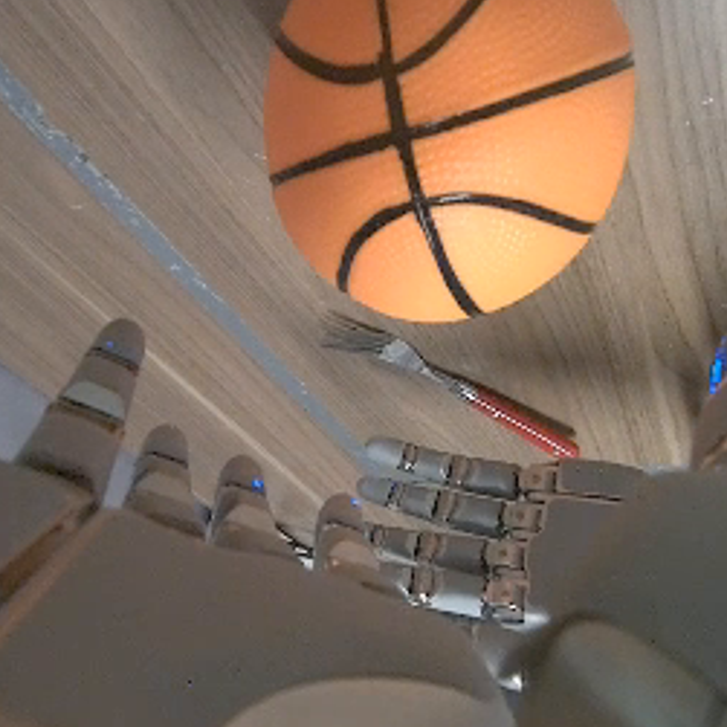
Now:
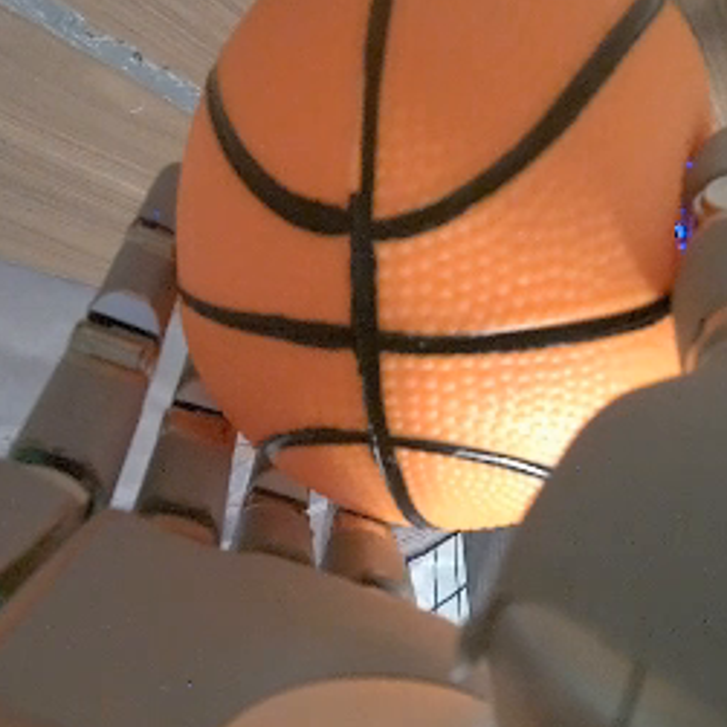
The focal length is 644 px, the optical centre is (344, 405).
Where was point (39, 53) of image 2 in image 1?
[1, 128]
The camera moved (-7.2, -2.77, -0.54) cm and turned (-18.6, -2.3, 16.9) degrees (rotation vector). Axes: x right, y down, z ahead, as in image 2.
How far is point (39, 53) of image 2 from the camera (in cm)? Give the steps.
In image 1: (1, 128)
Lens distortion: small, but non-square pixels can throw off triangulation
Depth by eye ≈ 29.7 cm
